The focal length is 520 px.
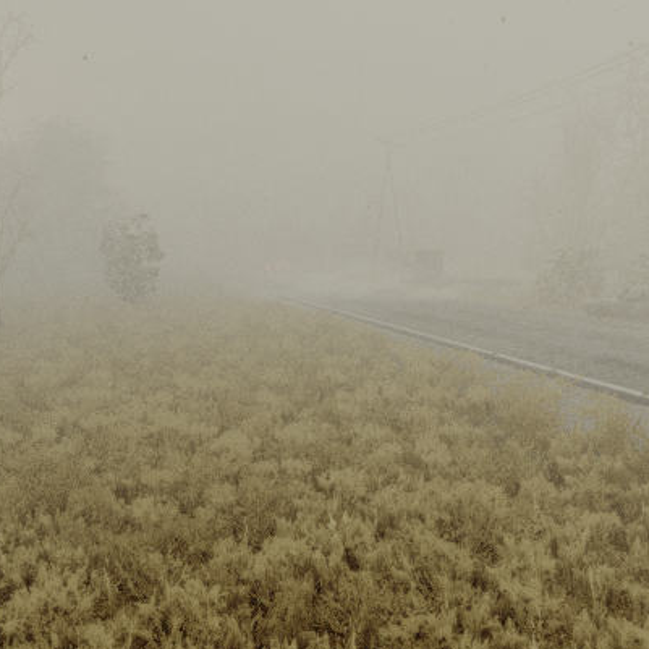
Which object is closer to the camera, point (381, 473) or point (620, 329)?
point (381, 473)

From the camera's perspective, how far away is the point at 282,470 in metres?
7.38

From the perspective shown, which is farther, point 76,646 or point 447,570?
point 447,570

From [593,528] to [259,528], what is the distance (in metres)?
3.51

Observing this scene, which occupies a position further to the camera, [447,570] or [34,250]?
[34,250]

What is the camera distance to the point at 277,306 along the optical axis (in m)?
24.1

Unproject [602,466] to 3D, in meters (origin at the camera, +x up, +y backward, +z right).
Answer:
(-1.75, -6.51, 3.43)

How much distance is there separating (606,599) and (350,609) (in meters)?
2.45

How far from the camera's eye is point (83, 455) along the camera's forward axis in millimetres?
7831

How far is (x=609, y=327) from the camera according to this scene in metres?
16.6

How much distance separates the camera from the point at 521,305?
2395 cm

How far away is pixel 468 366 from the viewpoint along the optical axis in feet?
42.9

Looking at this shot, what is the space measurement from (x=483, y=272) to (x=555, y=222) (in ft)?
48.2

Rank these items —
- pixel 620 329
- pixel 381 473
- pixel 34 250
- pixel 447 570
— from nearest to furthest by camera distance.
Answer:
pixel 447 570 → pixel 381 473 → pixel 620 329 → pixel 34 250

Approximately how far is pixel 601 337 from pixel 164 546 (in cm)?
1362

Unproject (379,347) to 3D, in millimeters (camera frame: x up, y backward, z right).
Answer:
(-613, -14289, 1500)

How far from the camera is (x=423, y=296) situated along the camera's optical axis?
27.6 meters

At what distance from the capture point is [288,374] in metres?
11.1

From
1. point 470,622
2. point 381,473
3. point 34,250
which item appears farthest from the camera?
point 34,250

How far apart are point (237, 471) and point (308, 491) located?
3.69ft

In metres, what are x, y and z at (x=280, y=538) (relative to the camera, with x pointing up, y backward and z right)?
(-2.08, -5.12, -0.43)

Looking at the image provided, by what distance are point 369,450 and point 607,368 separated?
6828mm

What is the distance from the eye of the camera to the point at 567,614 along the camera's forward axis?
4.71 metres
